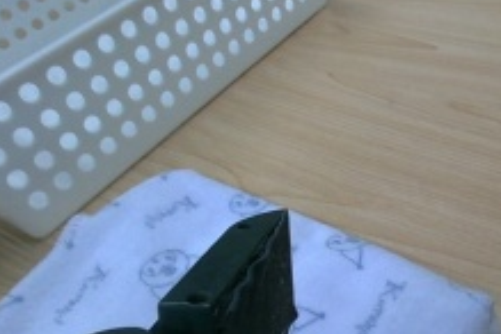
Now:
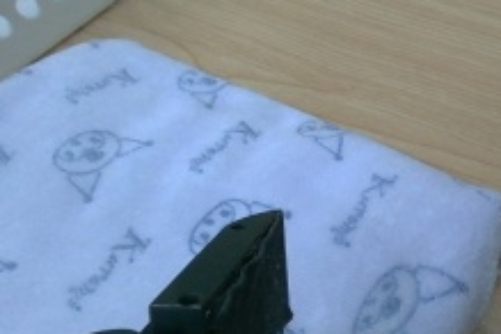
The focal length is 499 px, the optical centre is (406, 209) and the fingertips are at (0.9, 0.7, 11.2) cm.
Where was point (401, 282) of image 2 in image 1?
out of view
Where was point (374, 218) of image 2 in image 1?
[388, 317]
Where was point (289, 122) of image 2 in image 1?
[319, 236]
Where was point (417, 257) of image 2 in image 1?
out of view
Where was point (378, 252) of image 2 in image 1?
out of view
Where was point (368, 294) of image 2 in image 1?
out of view
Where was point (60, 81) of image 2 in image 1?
[140, 209]
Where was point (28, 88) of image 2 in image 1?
[117, 216]
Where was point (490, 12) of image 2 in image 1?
[478, 132]
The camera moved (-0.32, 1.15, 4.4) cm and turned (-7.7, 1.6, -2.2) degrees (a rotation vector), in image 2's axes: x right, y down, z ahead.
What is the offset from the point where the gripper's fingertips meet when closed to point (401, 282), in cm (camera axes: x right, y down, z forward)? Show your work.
Same point in image 1: out of view, so can't triangulate
Depth by eye ≈ 11.9 cm
Right of the camera = (x − centre x) × depth ÷ focal length = (401 − 406) × 11.9 ÷ 499 = -0.1 cm
Down from the camera = (y − centre y) × depth ÷ focal length = (282 − 209) × 11.9 ÷ 499 = 1.7 cm
Offset = (right, down, depth) − fingertips = (-0.1, 1.7, 11.9) − (0.9, 0.7, 11.2) = (-1.0, 1.0, 0.7) cm
Would the fingertips close on that exact spot? maybe
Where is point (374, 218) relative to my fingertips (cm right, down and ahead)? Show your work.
Same point in image 1: (388, 317)
Lens distortion: small
With the camera's turn undone = (388, 317) rotated by (7.7, -1.6, 2.2) degrees = (372, 247)
Shift in y = 247 − 218 = 29 px
Pixels from centre = 247 − 209 = 38 px
Depth = (focal length × move down − pixels from centre × move ahead) ÷ shift = (499 × 1.15 − 38 × 4.4) ÷ 29 = (573.85 − 167.2) ÷ 29 = 406.65 ÷ 29 = 14.0 cm
Right of the camera = (x − centre x) × depth ÷ focal length = (374 − 406) × 14.0 ÷ 499 = -0.9 cm
Down from the camera = (y − centre y) × depth ÷ focal length = (218 − 209) × 14.0 ÷ 499 = 0.3 cm
Offset = (right, down, depth) − fingertips = (-0.9, 0.3, 14.0) − (0.9, 0.7, 11.2) = (-1.8, -0.4, 2.8) cm
Would the fingertips close on that exact spot? no
